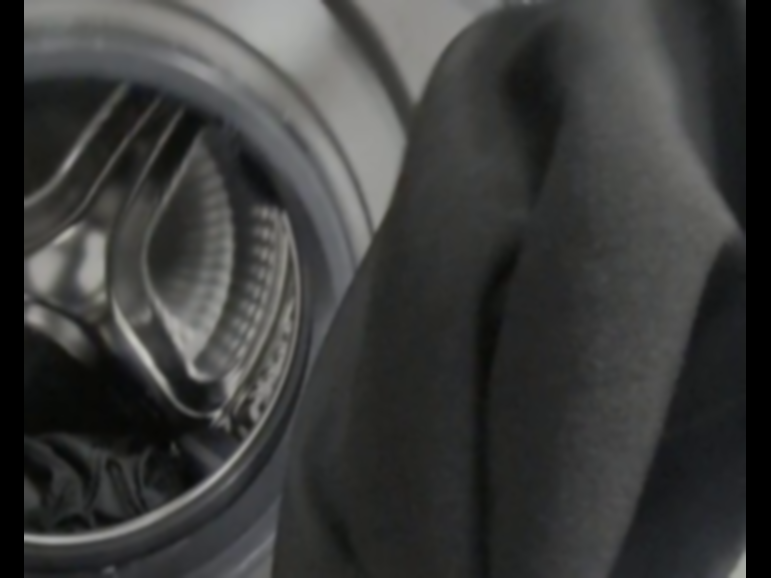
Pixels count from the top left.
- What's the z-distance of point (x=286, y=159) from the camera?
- 25.2 centimeters
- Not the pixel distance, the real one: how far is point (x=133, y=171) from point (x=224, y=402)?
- 29.3 centimeters
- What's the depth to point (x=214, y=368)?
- 57.8 centimeters
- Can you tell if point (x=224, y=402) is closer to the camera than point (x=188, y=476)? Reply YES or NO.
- NO
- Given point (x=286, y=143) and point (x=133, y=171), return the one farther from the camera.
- point (x=133, y=171)
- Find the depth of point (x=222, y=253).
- 57.2 centimeters
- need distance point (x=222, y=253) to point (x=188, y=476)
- 26.0 centimeters
